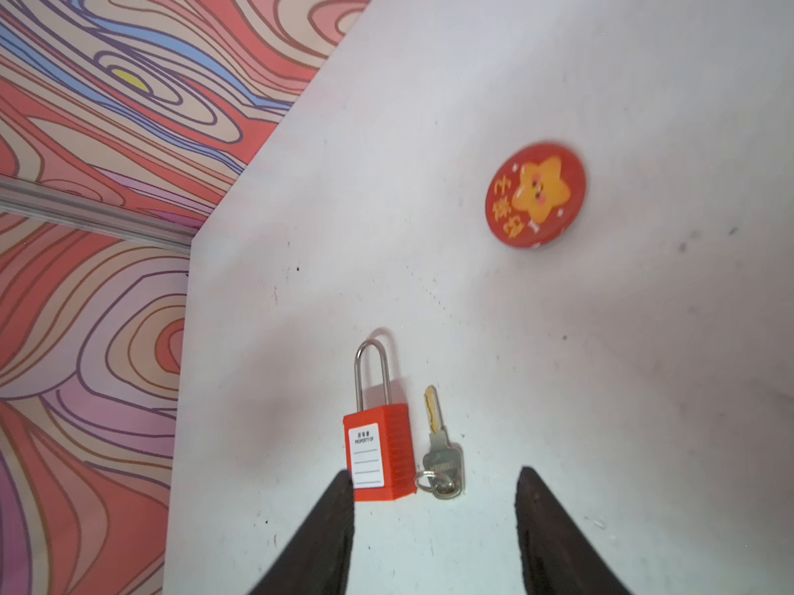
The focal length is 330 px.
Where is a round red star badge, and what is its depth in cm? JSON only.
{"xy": [539, 184], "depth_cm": 15.9}
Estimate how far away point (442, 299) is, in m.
0.196
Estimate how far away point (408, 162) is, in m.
0.235
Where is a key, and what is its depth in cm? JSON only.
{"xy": [443, 457], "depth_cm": 17.5}
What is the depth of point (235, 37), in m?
0.355
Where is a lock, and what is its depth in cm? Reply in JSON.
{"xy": [380, 459], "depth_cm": 18.2}
